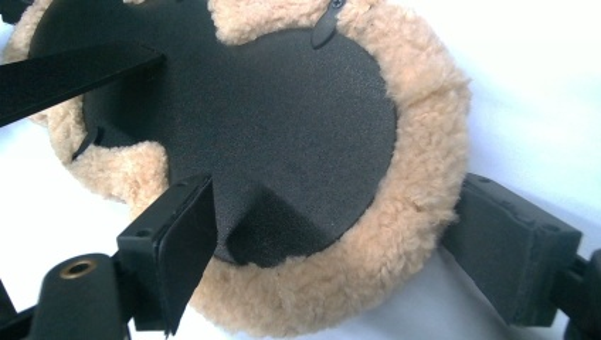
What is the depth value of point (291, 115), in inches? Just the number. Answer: 3.9
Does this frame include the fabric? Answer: yes
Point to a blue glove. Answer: no blue glove visible
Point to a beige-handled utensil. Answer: no beige-handled utensil in view
